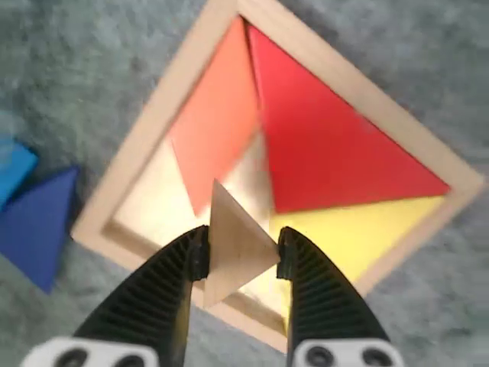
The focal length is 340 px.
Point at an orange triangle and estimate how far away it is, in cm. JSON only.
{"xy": [213, 130], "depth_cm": 13.5}
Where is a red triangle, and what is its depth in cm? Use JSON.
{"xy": [321, 145], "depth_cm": 13.3}
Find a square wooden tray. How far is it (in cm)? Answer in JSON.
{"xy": [164, 83], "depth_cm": 12.7}
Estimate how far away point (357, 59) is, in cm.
12.7
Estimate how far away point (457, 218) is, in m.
0.152
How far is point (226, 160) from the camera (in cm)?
14.0
